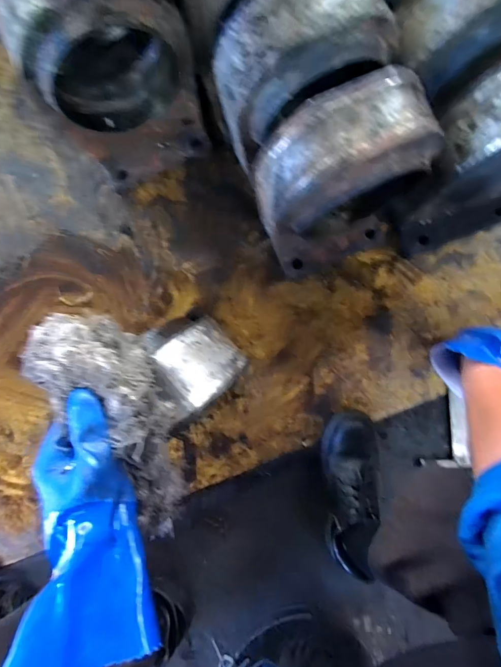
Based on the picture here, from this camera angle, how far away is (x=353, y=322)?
680 mm

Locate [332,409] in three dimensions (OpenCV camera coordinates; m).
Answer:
(0.159, 0.147, 0.687)

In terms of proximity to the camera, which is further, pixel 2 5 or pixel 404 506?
pixel 404 506

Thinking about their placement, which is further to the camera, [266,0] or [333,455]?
[333,455]

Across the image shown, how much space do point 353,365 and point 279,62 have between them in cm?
49.3

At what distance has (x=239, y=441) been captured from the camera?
68.3 cm

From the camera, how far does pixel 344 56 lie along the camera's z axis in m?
0.389

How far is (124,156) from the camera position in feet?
2.154

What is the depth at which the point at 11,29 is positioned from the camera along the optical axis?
40.6cm

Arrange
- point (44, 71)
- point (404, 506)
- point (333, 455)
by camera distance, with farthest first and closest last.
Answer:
point (333, 455), point (404, 506), point (44, 71)

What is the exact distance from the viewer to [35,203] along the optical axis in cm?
69.6

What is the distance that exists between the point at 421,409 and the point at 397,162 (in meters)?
0.485

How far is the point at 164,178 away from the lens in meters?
0.681

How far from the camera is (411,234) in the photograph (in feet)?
2.125

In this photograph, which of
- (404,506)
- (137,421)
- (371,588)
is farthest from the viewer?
(371,588)

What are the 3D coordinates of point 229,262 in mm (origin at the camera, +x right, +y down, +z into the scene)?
(-41, -137, 674)

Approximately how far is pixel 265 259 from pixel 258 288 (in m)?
0.058

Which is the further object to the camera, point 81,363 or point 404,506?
point 404,506

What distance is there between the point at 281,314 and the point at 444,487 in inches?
14.90

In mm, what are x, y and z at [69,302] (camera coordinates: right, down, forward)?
(-358, -62, 695)

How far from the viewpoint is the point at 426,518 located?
47.2 cm

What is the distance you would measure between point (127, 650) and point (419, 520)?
1.286ft

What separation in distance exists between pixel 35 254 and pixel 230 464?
56.6cm
